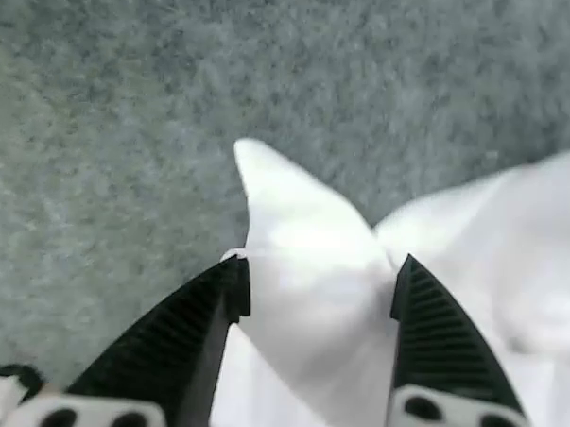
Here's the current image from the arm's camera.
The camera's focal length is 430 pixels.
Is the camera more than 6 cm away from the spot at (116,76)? yes
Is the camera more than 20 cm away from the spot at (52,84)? no
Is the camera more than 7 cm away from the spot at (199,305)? yes
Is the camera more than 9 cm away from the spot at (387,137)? yes
